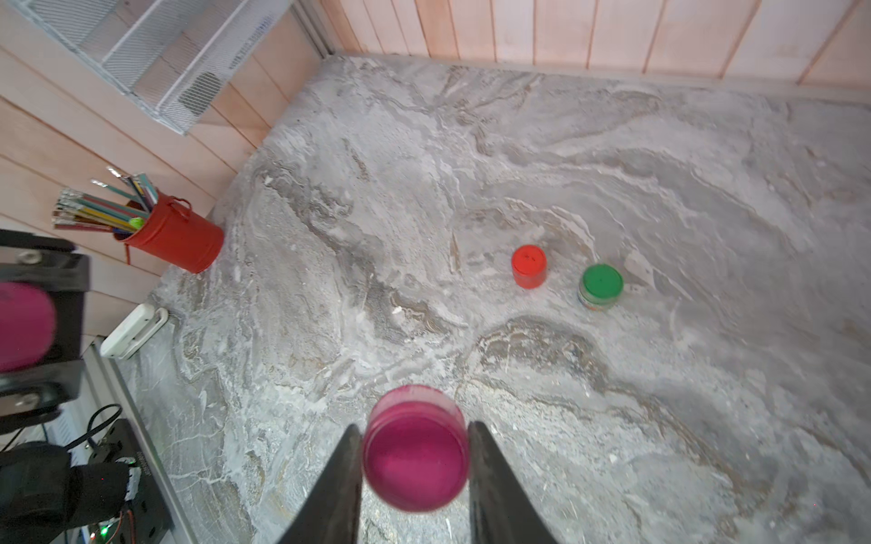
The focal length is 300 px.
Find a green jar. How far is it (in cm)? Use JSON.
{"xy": [600, 288], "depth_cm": 26.7}
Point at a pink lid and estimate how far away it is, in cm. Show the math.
Pixel: (415, 443)
Edges: (363, 448), (468, 448)
Span in the image = 468 - 363 = 105 px
Physical span ~ 2.9 cm
Depth = focal length * physical span / span in the image = 300 * 2.9 / 105 = 8.3 cm
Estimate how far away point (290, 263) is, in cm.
47.3
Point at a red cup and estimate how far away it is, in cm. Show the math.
Pixel: (527, 259)
Edges: (512, 267), (546, 267)
Span in the image = 546 - 512 = 34 px
Physical span ~ 3.2 cm
Depth = focal length * physical span / span in the image = 300 * 3.2 / 34 = 28.2 cm
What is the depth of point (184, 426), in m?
0.425
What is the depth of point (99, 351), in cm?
56.1
